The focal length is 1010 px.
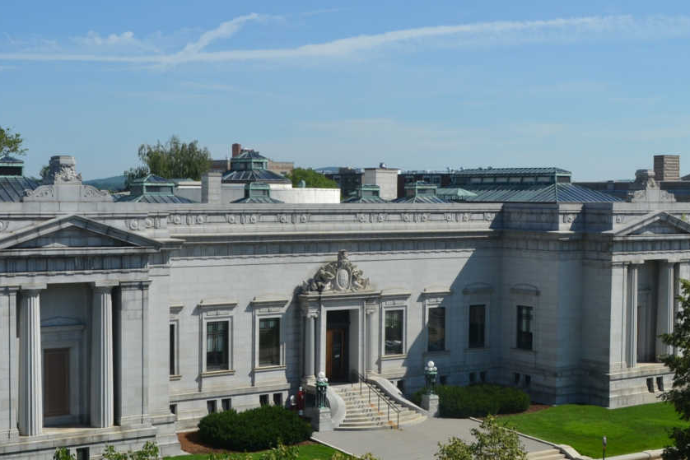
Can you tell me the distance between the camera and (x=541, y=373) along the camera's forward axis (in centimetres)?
5559

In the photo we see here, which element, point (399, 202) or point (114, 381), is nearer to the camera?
point (114, 381)

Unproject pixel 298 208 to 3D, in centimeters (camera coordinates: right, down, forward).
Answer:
(-236, -108, 5099)

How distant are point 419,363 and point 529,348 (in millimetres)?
6333

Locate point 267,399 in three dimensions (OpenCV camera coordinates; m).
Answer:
(-3.92, 8.55, 50.41)

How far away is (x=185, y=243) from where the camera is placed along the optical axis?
4690cm

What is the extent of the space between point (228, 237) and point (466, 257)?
15.1 metres

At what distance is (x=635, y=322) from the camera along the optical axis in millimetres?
55734

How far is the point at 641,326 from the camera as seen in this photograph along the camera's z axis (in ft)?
189

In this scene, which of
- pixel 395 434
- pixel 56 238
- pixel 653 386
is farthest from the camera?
pixel 653 386

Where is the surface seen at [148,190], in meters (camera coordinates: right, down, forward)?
(-11.62, -2.34, 58.95)

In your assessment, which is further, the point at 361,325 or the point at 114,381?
the point at 361,325

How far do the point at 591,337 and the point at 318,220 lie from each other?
1645 centimetres

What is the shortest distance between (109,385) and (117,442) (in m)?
2.33

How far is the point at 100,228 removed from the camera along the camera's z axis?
39.7m

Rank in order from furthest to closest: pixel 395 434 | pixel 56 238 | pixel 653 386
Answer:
pixel 653 386, pixel 395 434, pixel 56 238

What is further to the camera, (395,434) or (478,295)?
(478,295)

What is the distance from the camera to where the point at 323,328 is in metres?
51.2

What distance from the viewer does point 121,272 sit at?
1595 inches

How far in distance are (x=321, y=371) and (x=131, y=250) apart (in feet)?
46.8

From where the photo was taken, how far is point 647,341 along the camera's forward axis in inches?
2278

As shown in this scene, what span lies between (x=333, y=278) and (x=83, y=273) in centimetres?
1540

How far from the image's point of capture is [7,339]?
38.0 metres
